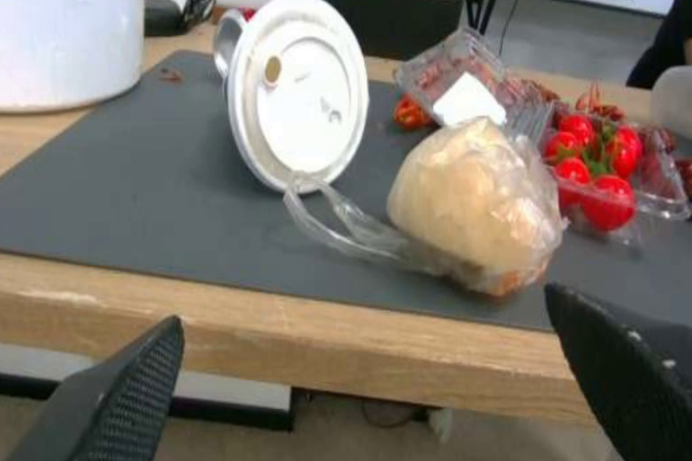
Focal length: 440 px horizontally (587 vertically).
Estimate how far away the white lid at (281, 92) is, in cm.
27.7
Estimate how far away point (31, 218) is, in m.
0.229
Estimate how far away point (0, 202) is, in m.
0.237
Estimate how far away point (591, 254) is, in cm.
27.8
